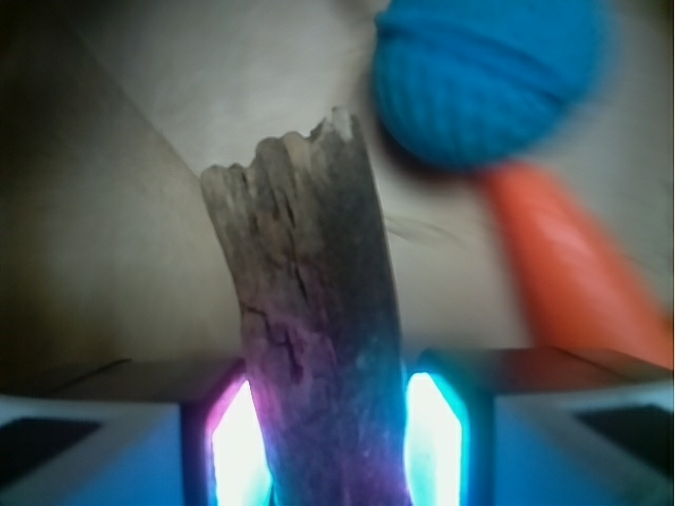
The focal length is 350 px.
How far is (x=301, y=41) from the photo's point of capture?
8.8 centimetres

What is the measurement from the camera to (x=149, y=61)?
8.8cm

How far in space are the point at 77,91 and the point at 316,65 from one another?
6.5cm

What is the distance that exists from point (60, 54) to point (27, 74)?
11mm

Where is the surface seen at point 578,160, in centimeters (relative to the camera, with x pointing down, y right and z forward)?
(-2.7, 7.2, 9.2)

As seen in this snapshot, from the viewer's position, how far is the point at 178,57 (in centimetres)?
8.8

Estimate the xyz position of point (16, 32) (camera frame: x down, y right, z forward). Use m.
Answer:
(-0.065, -0.087, 0.086)

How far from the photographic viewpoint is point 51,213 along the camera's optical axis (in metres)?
0.089

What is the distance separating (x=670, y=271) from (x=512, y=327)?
0.181 ft

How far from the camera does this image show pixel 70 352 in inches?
3.58

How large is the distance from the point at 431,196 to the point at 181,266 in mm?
68

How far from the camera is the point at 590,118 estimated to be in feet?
0.298

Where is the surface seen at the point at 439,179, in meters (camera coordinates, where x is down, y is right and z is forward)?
(-0.021, 0.031, 0.091)

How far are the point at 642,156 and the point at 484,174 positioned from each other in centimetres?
5.2

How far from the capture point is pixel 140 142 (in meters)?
0.089

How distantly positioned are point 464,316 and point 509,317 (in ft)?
0.043

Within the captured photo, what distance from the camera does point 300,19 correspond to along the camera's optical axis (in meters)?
0.088

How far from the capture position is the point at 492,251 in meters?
0.093
